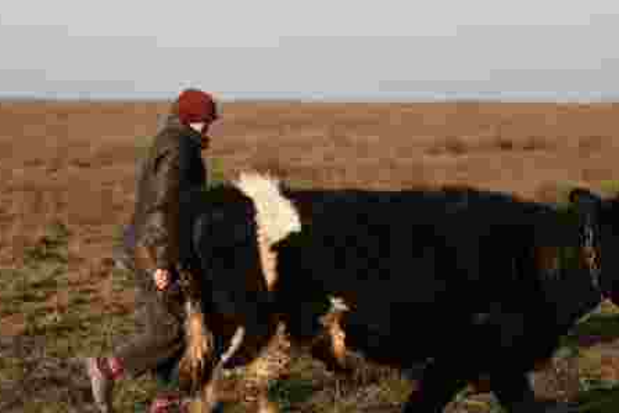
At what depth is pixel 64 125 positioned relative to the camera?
183 feet

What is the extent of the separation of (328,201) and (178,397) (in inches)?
94.9

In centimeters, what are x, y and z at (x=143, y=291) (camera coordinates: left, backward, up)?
(105, -601, -54)

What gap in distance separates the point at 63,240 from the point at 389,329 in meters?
11.1

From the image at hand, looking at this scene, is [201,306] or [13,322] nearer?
[201,306]

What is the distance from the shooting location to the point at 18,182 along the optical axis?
24.0 m

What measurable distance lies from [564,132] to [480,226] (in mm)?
36434

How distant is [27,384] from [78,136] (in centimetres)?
3811

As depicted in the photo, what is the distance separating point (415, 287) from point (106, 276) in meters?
7.93

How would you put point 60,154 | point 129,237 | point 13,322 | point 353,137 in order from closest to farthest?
1. point 129,237
2. point 13,322
3. point 60,154
4. point 353,137

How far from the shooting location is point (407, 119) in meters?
54.4

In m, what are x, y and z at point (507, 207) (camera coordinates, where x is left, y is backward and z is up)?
(-1.13, -5.61, 0.00)

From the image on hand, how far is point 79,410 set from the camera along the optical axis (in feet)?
22.6

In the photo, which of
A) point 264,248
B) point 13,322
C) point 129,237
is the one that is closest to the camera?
point 264,248

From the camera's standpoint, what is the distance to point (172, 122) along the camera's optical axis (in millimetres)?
5714

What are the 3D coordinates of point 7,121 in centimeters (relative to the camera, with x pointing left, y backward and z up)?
(2025, -6278, 571)

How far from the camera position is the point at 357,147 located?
34.2 meters

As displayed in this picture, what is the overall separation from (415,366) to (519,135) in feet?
114

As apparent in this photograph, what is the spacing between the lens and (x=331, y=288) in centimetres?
505

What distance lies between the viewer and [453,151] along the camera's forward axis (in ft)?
104

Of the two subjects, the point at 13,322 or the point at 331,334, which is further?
the point at 13,322

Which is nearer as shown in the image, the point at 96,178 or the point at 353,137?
the point at 96,178

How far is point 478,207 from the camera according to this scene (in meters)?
5.46
